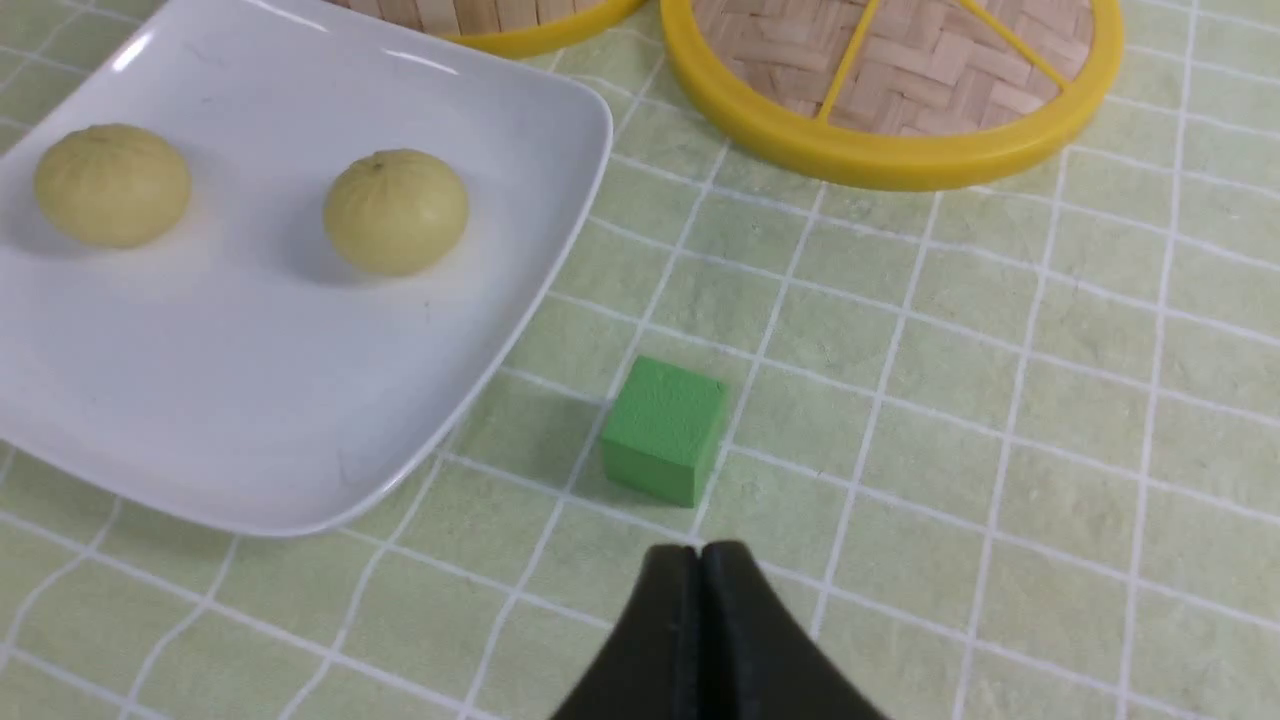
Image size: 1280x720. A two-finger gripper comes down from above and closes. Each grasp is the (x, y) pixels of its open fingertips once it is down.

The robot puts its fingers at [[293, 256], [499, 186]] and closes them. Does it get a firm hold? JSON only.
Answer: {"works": true}

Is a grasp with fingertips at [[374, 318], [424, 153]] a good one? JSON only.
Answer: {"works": true}

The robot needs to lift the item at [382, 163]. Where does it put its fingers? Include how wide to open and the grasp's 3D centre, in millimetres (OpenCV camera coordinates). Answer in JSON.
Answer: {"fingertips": [[314, 295], [491, 177]], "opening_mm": 87, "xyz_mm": [-100, -57, 363]}

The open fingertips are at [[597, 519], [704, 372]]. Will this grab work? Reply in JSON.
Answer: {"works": true}

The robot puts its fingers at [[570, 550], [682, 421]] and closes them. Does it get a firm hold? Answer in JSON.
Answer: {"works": false, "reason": "finger_hits_object"}

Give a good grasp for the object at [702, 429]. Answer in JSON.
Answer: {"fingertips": [[593, 421], [740, 471]]}

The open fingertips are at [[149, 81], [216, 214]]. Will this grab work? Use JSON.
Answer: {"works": false, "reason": "slips"}

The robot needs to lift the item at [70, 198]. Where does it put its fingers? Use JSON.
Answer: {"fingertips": [[28, 258], [218, 152]]}

